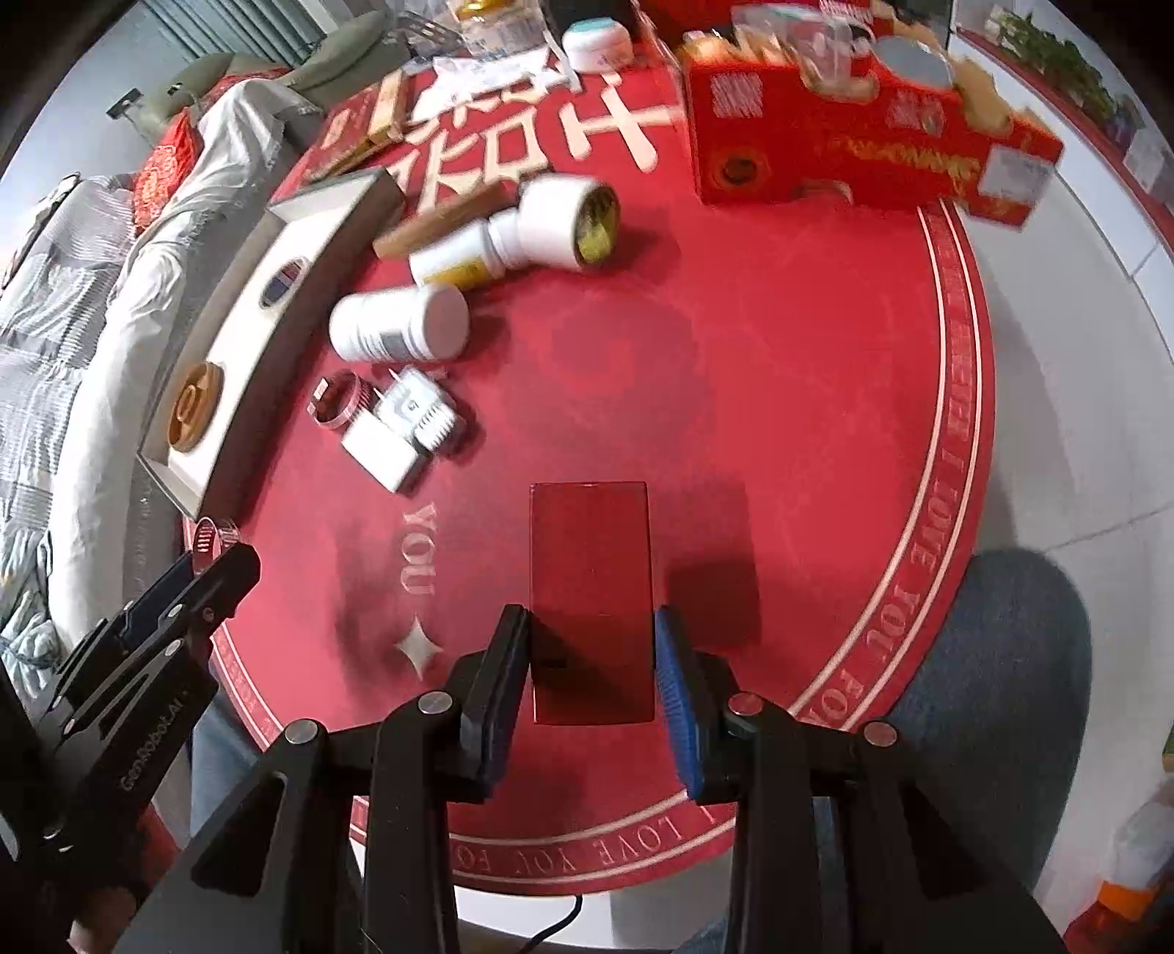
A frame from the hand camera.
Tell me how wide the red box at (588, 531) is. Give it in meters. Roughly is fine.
0.03 m.
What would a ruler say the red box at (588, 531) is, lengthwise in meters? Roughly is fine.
0.06 m.
